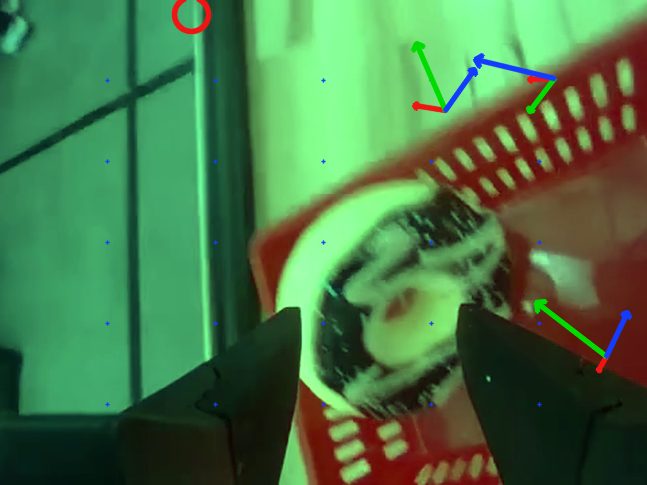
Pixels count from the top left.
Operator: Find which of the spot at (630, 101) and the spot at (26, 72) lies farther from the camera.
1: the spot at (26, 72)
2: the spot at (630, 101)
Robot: 1
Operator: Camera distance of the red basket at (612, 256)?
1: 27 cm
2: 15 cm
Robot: 2
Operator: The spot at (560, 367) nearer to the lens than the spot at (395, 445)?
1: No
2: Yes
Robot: 2
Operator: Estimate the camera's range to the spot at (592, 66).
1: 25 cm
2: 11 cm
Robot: 2
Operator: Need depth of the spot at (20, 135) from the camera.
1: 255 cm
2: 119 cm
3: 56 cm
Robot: 1
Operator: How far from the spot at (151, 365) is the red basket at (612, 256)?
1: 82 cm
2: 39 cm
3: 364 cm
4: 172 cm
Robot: 4
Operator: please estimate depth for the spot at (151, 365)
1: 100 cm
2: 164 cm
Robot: 2
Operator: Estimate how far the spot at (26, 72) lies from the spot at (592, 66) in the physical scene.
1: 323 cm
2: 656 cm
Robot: 1
